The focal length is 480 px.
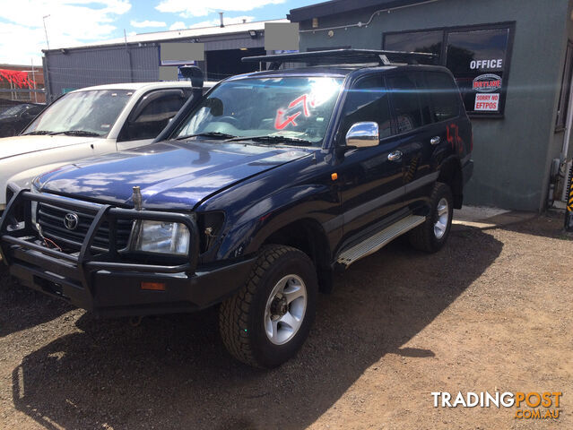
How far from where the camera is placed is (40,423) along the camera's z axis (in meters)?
2.72

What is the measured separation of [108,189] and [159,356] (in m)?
1.27

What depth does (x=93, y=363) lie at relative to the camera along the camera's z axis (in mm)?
3301

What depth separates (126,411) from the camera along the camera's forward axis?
2.82 metres

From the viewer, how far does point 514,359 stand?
3.37 metres

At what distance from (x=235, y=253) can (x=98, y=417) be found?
1.25 meters

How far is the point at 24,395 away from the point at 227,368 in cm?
126

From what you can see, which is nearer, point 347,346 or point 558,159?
point 347,346

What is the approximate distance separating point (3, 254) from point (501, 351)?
3.49 m

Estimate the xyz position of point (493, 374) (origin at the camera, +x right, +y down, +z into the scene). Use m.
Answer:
(1.38, 1.06, 3.18)

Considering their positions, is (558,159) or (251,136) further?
(558,159)

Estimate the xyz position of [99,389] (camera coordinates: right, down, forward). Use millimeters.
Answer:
(-1183, 1101, 3023)

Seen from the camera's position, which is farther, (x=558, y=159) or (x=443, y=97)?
(x=558, y=159)

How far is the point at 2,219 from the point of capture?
3.09 m

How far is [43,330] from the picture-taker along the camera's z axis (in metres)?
3.77

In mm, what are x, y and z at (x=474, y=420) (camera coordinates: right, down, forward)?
(1087, 1187, 2764)

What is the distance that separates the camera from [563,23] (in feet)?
22.0

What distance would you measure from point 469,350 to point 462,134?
3065mm

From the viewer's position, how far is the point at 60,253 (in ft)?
8.80

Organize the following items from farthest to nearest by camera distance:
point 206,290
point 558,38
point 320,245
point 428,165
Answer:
point 558,38 > point 428,165 > point 320,245 > point 206,290

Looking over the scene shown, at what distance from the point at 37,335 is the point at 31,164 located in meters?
1.98

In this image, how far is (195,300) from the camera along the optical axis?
8.42 feet

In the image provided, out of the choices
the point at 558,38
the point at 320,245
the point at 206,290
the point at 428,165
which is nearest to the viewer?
the point at 206,290
